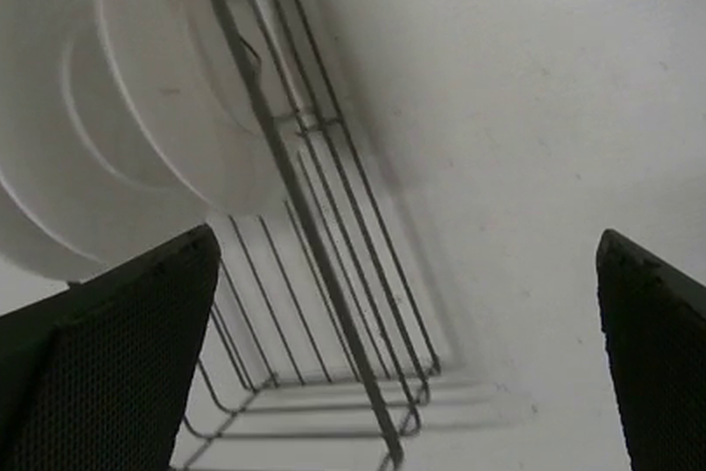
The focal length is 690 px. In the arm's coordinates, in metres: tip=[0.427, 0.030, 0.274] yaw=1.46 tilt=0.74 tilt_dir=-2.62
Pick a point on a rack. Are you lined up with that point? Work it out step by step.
Rack: at (319, 363)
Where the gripper would land if lowered vertically: (657, 70)
Error right in the picture: about -0.247 m
Error up in the picture: about -0.266 m
Picture right, in the arm's axes = (cos(yaw), sin(yaw)) = (cos(1.46), sin(1.46)) = (0.111, 0.994)
Picture up, in the arm's axes = (-sin(yaw), cos(yaw)) = (-0.994, 0.111)
Move = error right * picture right + error up * picture up = -0.247 * (0.111, 0.994) + (-0.266) * (-0.994, 0.111) = (0.237, -0.275) m
Goal = tip + move = (0.427, 0.030) + (0.237, -0.275) = (0.664, -0.245) m
Distance to move = sqrt(0.237^2 + (-0.275)^2) = 0.363 m
Lined up (within 0.02 m)? 0.363 >= 0.02, so no
